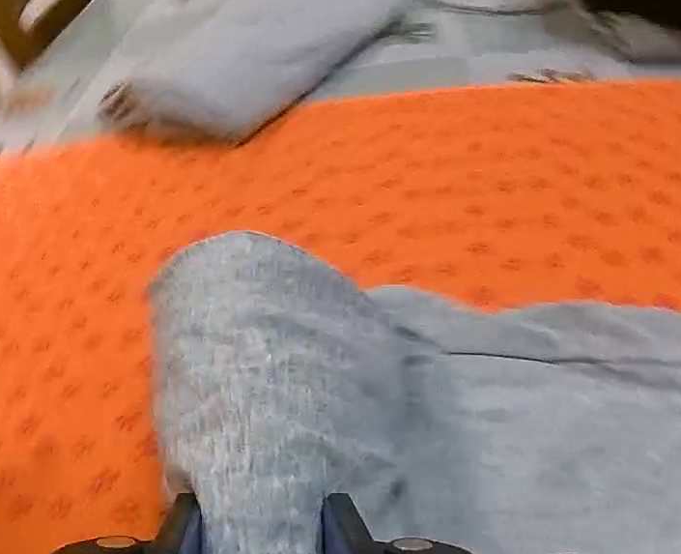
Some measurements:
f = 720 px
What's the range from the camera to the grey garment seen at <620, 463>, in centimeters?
20.9 cm
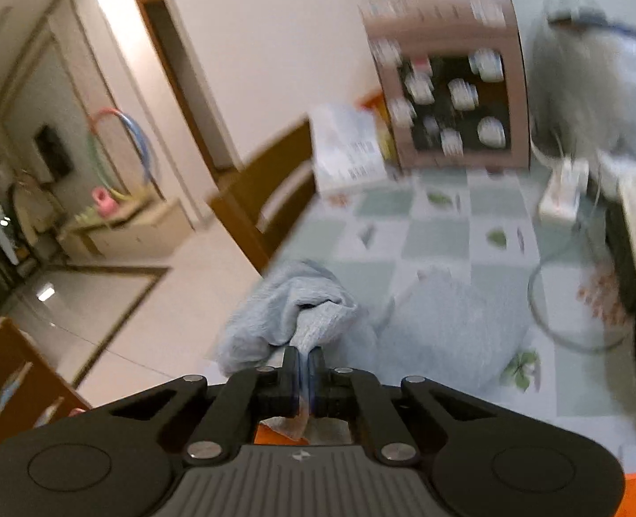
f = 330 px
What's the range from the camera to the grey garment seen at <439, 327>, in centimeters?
28.5 cm
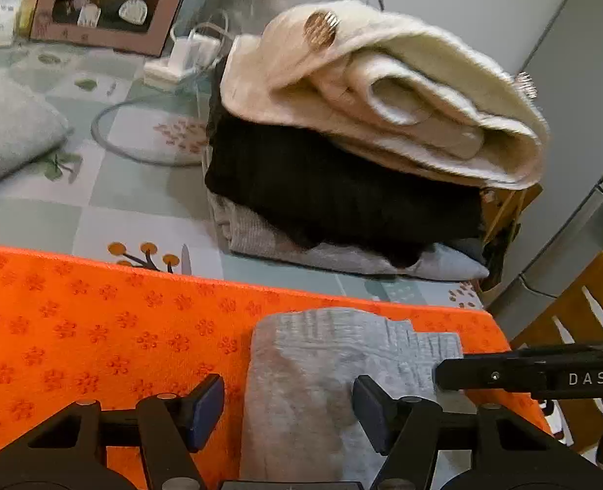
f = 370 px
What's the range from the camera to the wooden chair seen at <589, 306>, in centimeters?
70.2 cm
